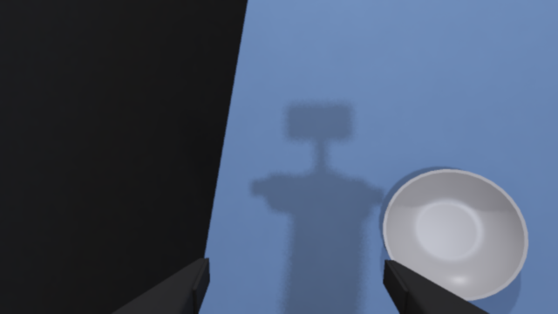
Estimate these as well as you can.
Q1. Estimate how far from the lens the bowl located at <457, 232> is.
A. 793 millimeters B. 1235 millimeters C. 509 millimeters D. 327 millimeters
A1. D

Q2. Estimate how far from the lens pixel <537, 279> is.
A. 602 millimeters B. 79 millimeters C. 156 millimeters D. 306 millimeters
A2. D

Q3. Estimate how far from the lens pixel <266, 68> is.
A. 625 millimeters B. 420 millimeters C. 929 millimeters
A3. B

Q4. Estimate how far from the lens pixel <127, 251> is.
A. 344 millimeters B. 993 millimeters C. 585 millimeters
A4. C

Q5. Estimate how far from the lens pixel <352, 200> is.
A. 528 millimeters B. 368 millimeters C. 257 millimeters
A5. B

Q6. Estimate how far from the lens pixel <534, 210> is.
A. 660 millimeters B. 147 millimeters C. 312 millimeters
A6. C

